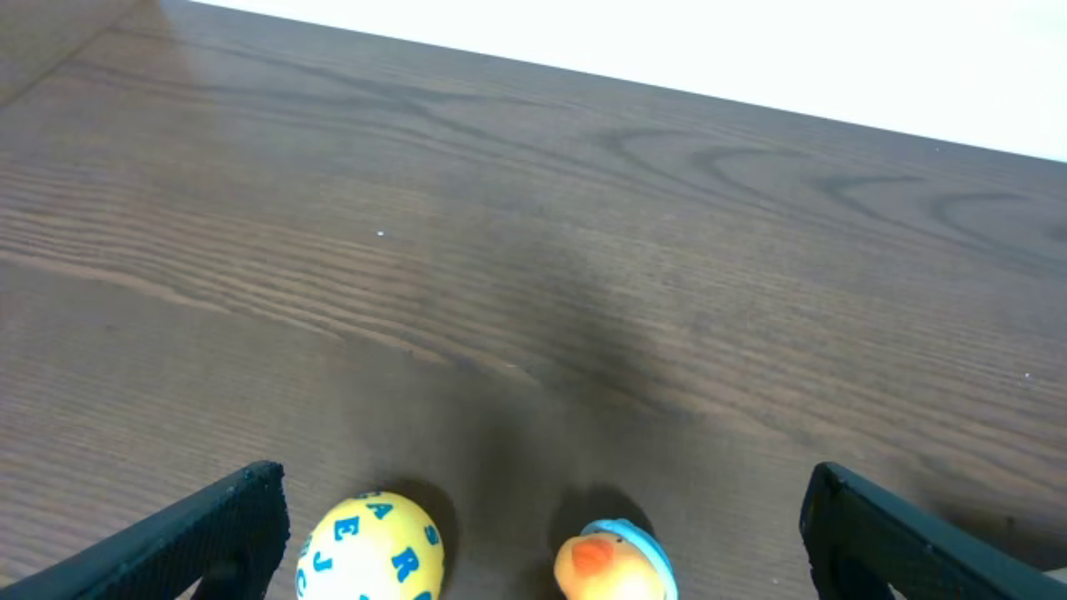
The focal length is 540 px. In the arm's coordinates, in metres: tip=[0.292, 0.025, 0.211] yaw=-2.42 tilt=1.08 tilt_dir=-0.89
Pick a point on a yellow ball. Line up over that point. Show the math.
Yellow ball: pixel (372, 552)
Spot straight below the gripper: below the image
Error right in the image ≈ -0.057 m
Error up in the image ≈ 0.018 m
Image right, in the arm's axes = (cos(yaw), sin(yaw)) = (cos(-2.42), sin(-2.42)) = (-0.751, -0.661)
Image up, in the arm's axes = (-sin(yaw), cos(yaw)) = (0.661, -0.751)
Move = error right × image right + error up × image up = -0.057 × (-0.751, -0.661) + 0.018 × (0.661, -0.751) = (0.055, 0.024) m
Target = tip + move = (0.292, 0.025) + (0.055, 0.024) = (0.347, 0.049) m
Distance to move = √(0.055² + 0.024²) = 0.060 m
Already lined up (within 0.02 m)? 0.060 ≥ 0.02, so no
